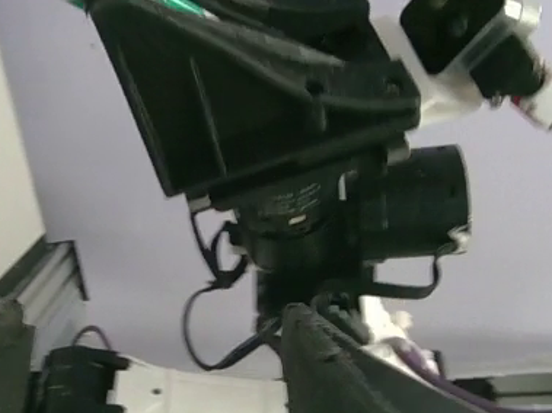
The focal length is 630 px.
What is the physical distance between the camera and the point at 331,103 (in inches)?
9.00

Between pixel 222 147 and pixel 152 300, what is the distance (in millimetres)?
663

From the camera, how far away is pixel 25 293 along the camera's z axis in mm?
696

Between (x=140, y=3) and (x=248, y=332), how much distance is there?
0.725 meters

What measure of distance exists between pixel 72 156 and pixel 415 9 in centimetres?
59.9

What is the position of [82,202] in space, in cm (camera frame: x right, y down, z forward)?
(-25.9, -0.5, 81.4)

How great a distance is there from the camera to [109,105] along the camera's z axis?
770 millimetres

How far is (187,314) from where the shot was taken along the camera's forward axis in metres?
0.852

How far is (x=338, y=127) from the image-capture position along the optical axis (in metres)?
0.241

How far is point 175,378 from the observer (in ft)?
1.818

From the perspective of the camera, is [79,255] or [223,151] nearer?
[223,151]

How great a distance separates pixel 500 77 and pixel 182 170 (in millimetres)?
131

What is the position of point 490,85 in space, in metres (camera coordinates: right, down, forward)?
(0.083, -0.048, 0.271)

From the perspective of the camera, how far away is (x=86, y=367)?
1.757 ft

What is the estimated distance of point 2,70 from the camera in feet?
2.279

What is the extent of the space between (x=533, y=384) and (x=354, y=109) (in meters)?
0.861

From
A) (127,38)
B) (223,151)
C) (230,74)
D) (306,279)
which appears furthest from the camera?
(306,279)

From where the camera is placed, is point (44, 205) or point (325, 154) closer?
point (325, 154)

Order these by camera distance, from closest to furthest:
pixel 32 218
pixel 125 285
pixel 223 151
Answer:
pixel 223 151 < pixel 32 218 < pixel 125 285

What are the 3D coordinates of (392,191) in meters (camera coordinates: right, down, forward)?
(0.054, -0.007, 0.318)

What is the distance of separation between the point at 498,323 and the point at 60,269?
24.29 inches

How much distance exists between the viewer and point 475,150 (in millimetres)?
844

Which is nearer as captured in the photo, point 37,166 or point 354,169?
point 354,169
